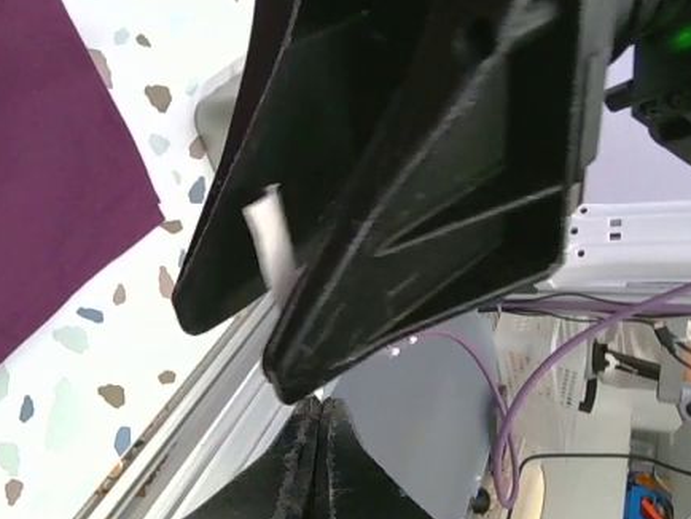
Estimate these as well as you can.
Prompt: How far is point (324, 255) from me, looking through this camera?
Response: 12.6 centimeters.

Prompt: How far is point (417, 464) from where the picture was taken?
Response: 69.8 centimeters from the camera.

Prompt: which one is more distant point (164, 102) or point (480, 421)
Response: Point (480, 421) is the more distant one.

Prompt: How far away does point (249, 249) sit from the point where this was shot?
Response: It's roughly 15.8 centimeters from the lens.

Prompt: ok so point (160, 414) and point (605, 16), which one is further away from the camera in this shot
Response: That would be point (160, 414).

